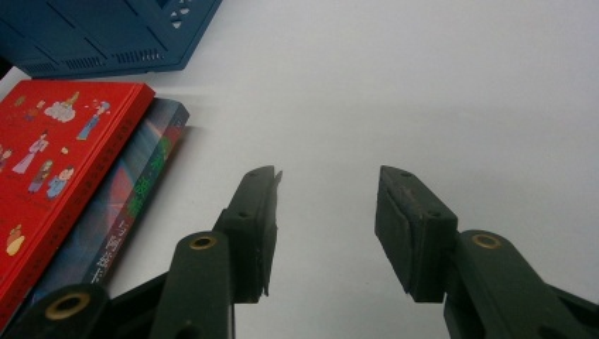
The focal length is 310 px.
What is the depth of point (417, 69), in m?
0.20
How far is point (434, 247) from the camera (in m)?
0.07
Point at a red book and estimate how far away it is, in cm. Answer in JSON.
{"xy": [57, 154], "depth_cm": 20.6}
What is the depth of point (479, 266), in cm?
6.0
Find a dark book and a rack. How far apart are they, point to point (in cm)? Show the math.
Dark book: pixel (133, 205), depth ≈ 19.7 cm
Rack: pixel (99, 33), depth ≈ 27.6 cm
Gap across the image ≈ 16.4 cm
Depth gap = 27.6 - 19.7 = 7.9 cm
Total distance = √(gap across the image² + depth gap²) = √(16.4² + 7.9²) = 18.2 cm
